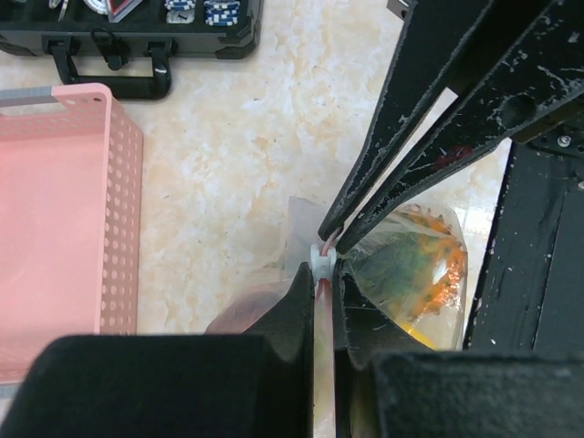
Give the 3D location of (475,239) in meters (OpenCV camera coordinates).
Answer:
(0.199, 0.022, 0.410)

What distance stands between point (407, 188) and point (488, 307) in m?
0.34

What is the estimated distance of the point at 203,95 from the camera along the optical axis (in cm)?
49.4

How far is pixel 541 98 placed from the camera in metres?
0.09

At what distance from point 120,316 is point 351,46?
0.40 metres

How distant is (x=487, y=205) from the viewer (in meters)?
0.42

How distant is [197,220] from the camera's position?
0.46 meters

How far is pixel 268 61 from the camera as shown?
1.616 ft

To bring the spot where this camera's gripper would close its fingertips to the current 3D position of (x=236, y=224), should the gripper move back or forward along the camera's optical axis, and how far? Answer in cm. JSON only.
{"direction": "forward", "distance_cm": 30.3}

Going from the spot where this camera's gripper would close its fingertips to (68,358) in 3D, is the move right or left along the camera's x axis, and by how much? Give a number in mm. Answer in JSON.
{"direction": "left", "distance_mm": 32}

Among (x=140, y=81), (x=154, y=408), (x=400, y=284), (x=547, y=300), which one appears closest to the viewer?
(x=154, y=408)

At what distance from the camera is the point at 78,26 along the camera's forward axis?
476mm

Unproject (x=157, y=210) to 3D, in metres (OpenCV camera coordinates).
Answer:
(-0.154, -0.010, 0.469)

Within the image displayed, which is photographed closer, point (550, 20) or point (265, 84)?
point (550, 20)

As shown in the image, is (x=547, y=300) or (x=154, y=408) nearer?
(x=154, y=408)

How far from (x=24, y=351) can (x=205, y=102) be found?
0.34 metres

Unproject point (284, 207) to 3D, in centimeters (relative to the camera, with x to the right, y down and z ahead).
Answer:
(-0.8, -1.3, 44.9)

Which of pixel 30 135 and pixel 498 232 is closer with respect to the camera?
pixel 498 232

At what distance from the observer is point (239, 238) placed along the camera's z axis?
1.469ft

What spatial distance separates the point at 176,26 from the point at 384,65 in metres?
0.24

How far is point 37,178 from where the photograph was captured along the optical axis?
49.9cm

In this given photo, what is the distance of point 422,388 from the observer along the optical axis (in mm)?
30

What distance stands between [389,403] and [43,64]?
639 millimetres

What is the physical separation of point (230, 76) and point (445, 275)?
1.150 ft

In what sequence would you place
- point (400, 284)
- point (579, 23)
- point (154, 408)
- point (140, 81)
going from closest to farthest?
point (154, 408) < point (579, 23) < point (400, 284) < point (140, 81)

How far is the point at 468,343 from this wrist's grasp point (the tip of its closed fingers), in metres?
0.31

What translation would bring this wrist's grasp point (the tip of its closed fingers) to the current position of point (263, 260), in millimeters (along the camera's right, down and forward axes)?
(-44, 26, 290)
